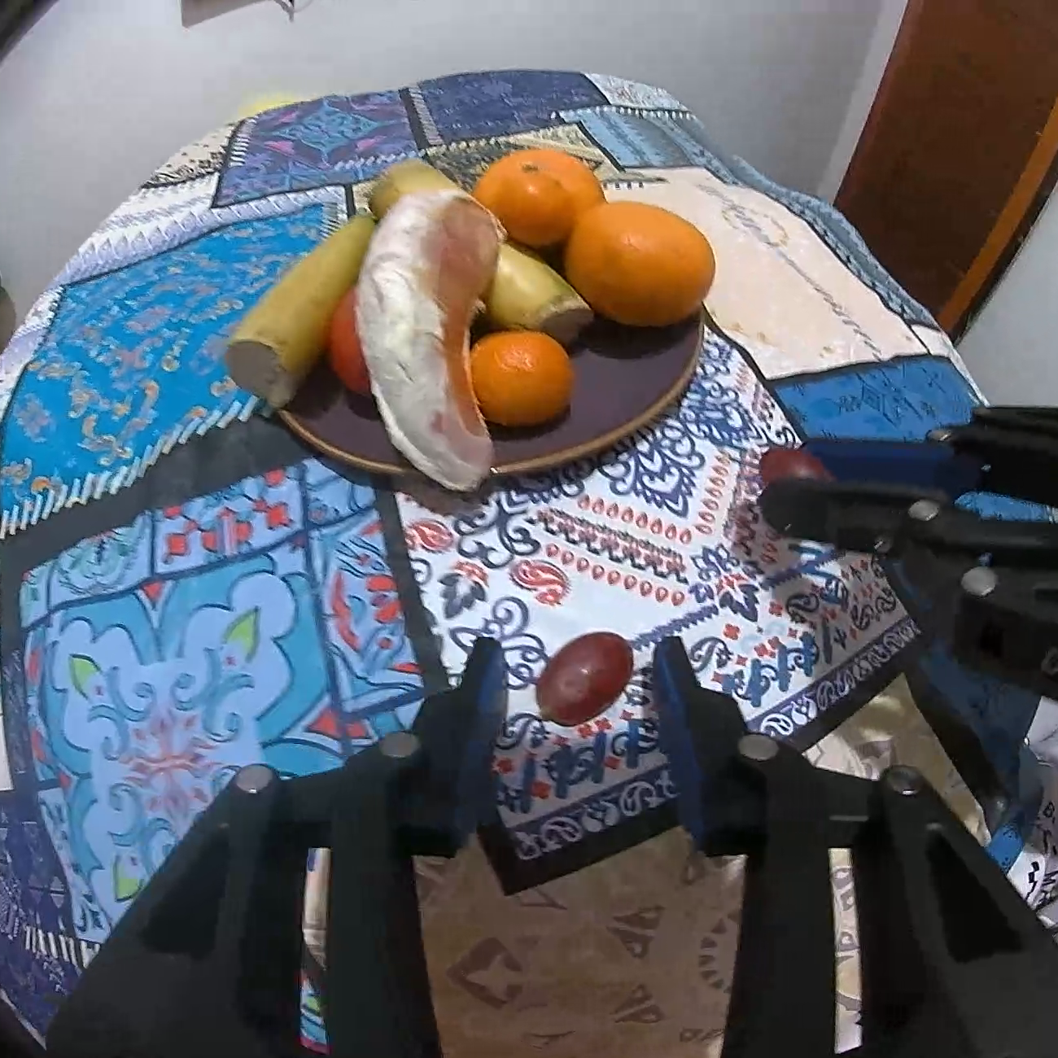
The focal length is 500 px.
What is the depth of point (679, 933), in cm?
9.5
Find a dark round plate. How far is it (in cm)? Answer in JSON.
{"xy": [631, 373], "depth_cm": 19.5}
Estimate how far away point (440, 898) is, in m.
0.096
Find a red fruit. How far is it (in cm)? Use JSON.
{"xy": [591, 670], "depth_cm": 12.4}
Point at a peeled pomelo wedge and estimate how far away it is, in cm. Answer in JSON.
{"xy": [428, 266], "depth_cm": 13.0}
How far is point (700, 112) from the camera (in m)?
1.216
